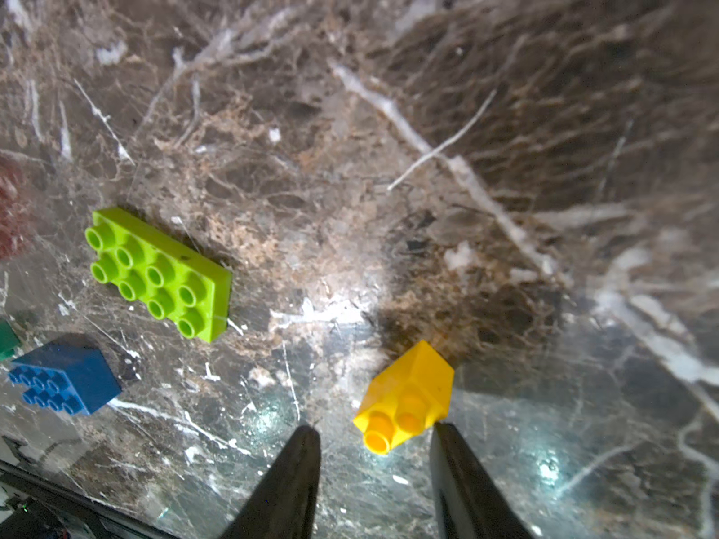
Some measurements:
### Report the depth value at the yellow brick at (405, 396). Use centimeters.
9.0 centimetres

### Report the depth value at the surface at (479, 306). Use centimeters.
9.3 centimetres

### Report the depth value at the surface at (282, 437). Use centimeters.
16.0 centimetres

